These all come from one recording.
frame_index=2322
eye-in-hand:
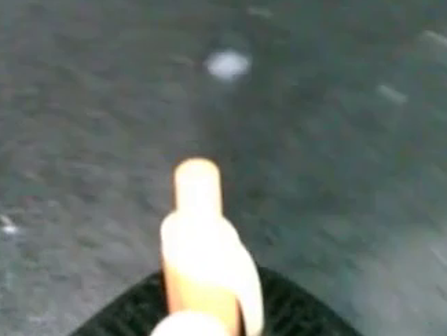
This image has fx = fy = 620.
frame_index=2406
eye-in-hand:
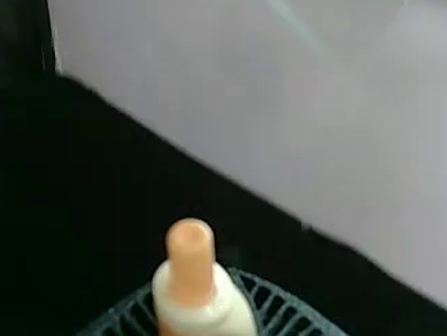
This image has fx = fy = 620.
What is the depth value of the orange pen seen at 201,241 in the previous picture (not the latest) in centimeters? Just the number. 11.3
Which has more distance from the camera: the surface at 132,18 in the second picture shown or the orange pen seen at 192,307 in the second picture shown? surface at 132,18 in the second picture shown
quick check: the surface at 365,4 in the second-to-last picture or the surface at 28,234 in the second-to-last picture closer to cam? surface at 365,4 in the second-to-last picture
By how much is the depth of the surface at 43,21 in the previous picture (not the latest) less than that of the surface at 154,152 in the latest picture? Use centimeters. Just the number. 51.5
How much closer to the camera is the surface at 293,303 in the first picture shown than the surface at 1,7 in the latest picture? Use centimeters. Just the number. 58.6
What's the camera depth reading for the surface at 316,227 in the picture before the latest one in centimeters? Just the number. 13.3
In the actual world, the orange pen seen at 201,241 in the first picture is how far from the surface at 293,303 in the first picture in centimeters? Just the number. 2.2
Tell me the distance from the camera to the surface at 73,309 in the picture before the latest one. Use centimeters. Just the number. 14.8
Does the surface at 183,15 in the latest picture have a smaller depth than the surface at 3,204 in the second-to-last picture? No
